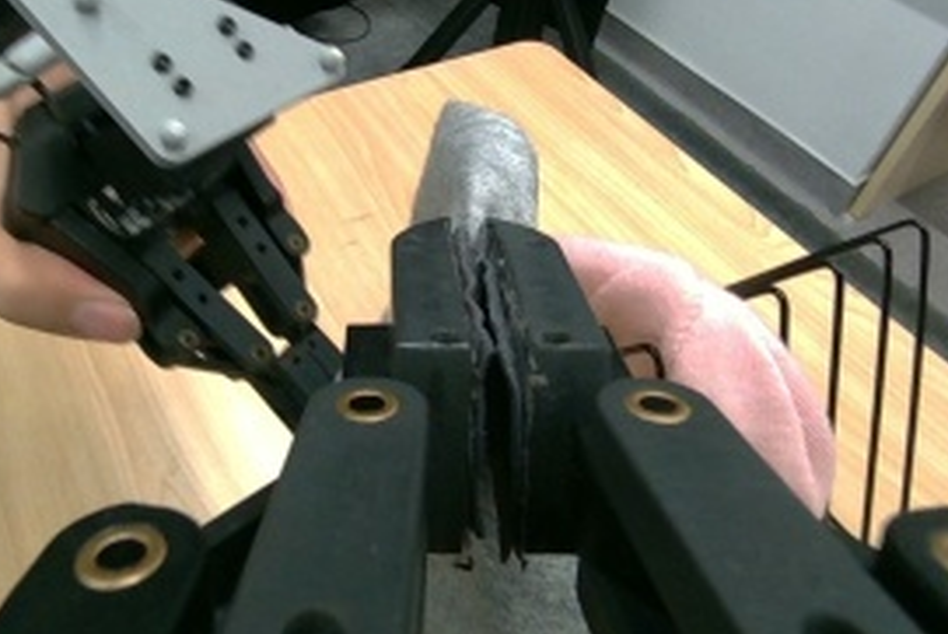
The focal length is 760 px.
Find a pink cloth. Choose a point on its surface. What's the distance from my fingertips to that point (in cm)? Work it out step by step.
Where the fingertips would meet: at (464, 278), depth: about 11.2 cm
Pink cloth: at (659, 306), depth: about 25.1 cm
Forward = object depth - fingertip depth = 25.1 - 11.2 = 13.9 cm
Right of the fingertips: about 7.5 cm
Down from the fingertips: about 1.7 cm
Distance = sqrt(forward^2 + right^2 + down^2) = sqrt(13.9^2 + 7.5^2 + 1.7^2) = 15.9 cm
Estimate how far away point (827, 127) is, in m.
1.48
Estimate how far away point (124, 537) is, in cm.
5.6
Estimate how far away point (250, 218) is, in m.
0.24
